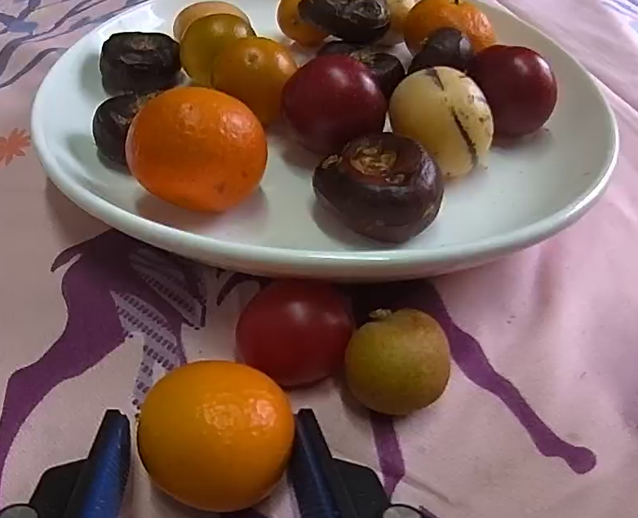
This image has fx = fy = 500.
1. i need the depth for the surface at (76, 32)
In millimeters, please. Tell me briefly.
About 335 millimeters.
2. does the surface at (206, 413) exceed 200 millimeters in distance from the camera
No
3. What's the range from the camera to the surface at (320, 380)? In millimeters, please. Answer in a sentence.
The depth is 136 millimeters.
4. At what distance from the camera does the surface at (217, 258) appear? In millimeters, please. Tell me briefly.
About 125 millimeters.
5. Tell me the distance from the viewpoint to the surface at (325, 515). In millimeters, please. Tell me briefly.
Around 83 millimeters.
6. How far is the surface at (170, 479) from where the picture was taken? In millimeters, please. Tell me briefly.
About 102 millimeters.
